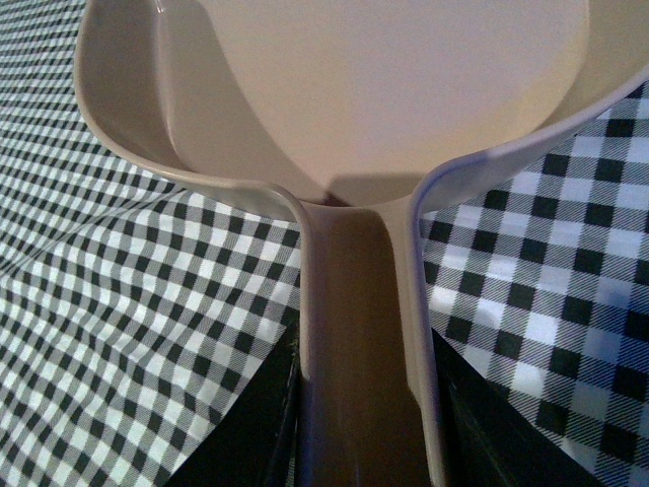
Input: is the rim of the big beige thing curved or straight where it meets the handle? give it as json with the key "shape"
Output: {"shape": "curved"}
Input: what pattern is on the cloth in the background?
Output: black and white gingham checks
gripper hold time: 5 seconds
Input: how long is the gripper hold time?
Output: 5 seconds
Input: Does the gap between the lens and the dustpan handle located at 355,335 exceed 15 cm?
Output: no
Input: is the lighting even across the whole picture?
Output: no, it's darker toward the bottom and there are some soft shadows.
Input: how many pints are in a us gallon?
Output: 8 pints
